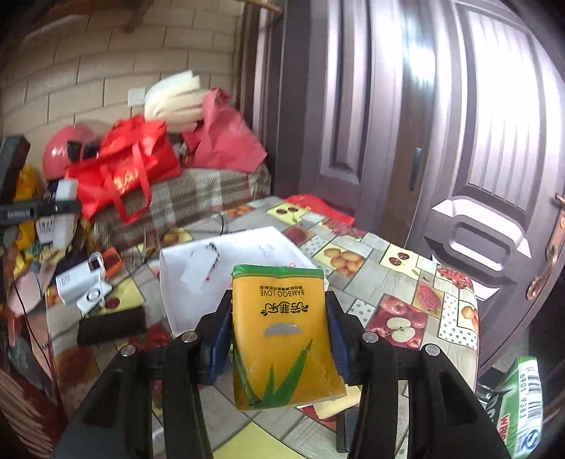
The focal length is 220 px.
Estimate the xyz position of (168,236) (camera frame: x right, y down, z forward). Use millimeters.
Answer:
(-331, -7, 586)

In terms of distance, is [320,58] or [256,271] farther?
[320,58]

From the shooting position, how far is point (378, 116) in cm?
69.8

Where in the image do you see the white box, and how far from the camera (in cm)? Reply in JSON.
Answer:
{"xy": [170, 279], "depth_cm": 44.1}

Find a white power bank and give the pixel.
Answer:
(79,280)

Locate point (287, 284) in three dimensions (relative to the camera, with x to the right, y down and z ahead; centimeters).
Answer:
(0.4, 2.1, 10.2)

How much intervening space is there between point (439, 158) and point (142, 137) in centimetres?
102.5

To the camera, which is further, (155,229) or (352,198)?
(352,198)

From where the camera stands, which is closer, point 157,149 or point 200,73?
point 157,149

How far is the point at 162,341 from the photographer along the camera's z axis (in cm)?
30.7

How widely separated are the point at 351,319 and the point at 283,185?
39.03 inches

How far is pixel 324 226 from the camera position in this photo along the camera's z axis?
704mm

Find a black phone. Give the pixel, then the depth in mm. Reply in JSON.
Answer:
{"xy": [111, 325], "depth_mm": 300}

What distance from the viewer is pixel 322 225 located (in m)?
0.703

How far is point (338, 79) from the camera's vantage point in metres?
0.745

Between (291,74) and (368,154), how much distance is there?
0.496m

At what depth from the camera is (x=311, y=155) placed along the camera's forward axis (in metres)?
1.004

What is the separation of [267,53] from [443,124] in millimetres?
798

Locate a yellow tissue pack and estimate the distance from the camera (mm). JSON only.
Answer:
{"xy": [283, 339], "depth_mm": 88}

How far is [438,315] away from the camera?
0.379 metres

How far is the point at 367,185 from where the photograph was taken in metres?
0.854
